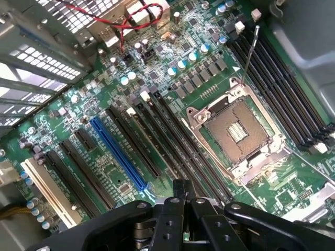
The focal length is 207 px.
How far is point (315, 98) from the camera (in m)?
0.22
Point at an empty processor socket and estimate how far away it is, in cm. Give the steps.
Position in the image: (236, 130)
Opposite edges: (222, 110), (253, 154)
Size in pixels = sqrt((253 - 222)^2 + (154 - 110)^2) = 54 px
Actual size: about 5.8 cm
Depth = focal length * actual size / size in pixels = 207 * 5.8 / 54 = 22.2 cm
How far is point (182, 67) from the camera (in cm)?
21.1
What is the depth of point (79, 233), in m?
0.08
